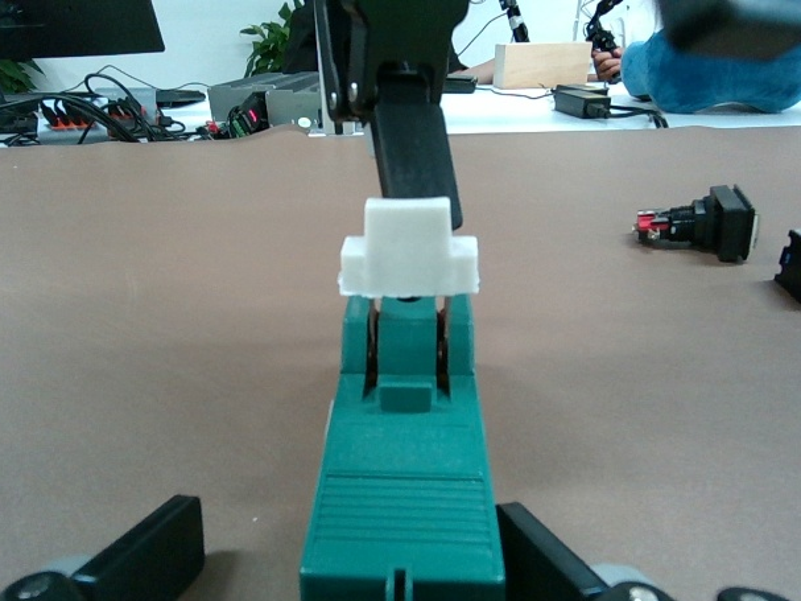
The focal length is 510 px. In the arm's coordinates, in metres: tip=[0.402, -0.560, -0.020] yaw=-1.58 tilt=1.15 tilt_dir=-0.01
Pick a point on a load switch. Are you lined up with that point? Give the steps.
Load switch: at (401, 502)
Going straight down, the gripper lands at: (350, 516)
Error right in the picture ≈ 0.015 m
Error up in the picture ≈ -0.029 m, after correcting for the viewing angle (in raw pixels, the point is above the landing spot)
Picture right, in the arm's axes = (cos(yaw), sin(yaw)) = (cos(-1.58), sin(-1.58)) = (-0.009, -1.000)
Picture up, in the arm's axes = (-sin(yaw), cos(yaw)) = (1.000, -0.009)
Move = error right * picture right + error up * picture up = 0.015 * (-0.009, -1.000) + (-0.029) * (1.000, -0.009) = (-0.029, -0.015) m
Target = tip + move = (0.402, -0.560) + (-0.029, -0.015) = (0.373, -0.575) m
Length of the move = sqrt((-0.029)^2 + (-0.015)^2) = 0.033 m
Lined up (within 0.02 m)? 0.033 >= 0.02, so no
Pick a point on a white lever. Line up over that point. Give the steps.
White lever: at (409, 248)
Going straight down, the gripper lands at: (350, 516)
Error right in the picture ≈ 0.020 m
Error up in the picture ≈ 0.019 m
Picture right, in the arm's axes = (cos(yaw), sin(yaw)) = (cos(-1.58), sin(-1.58)) = (-0.009, -1.000)
Picture up, in the arm's axes = (-sin(yaw), cos(yaw)) = (1.000, -0.009)
Move = error right * picture right + error up * picture up = 0.020 * (-0.009, -1.000) + 0.019 * (1.000, -0.009) = (0.019, -0.020) m
Target = tip + move = (0.402, -0.560) + (0.019, -0.020) = (0.421, -0.580) m
Length of the move = sqrt(0.019^2 + (-0.020)^2) = 0.028 m
Lined up before the move (within 0.02 m)? 0.028 >= 0.02, so no
